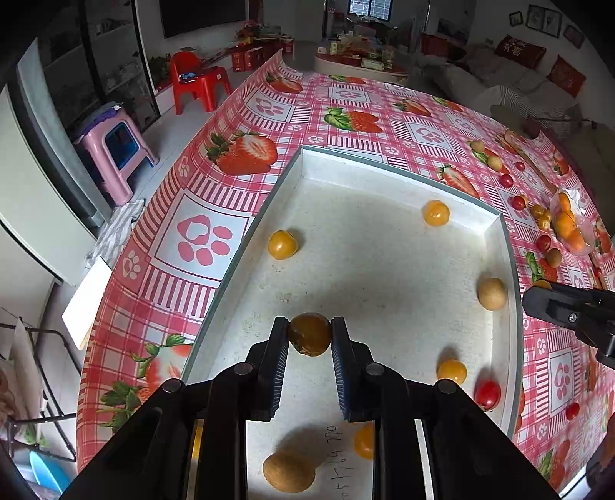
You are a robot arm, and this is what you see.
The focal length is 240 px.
**Work out how far point (303, 296) is from the camera's viewpoint. Measure in cm. Round it. Write numbers in words.**
Sixteen centimetres.

**Work out how far point (382, 324) is from the camera's viewpoint. Measure in cm. Round it. Write numbers in words.**
Fifteen centimetres.

**Work out how far point (257, 63) is from the camera's viewpoint. Measure in cm. Round it. Write numbers in words.**
Two hundred thirteen centimetres.

**Work out how far point (153, 120) is from the camera's viewpoint. Measure in cm. Round it. Write numbers in words.**
One hundred thirty centimetres.

